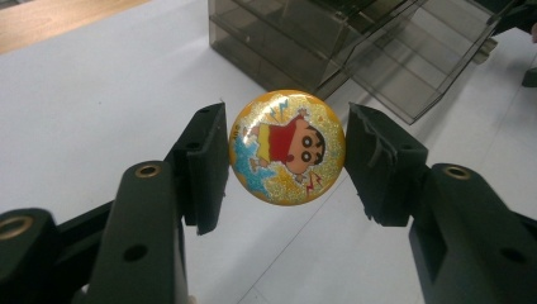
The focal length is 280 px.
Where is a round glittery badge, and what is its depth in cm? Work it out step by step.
Position in the image: (288, 148)
Edges: (246, 107), (327, 188)
Size in the image = √((327 - 246)² + (188 - 107)²) = 115 px
Actual size ≈ 3.9 cm
Depth = focal length × actual size / size in the image = 280 × 3.9 / 115 = 9.5 cm
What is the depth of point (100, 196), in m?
0.197
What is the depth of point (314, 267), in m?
0.194
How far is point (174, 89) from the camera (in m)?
0.259
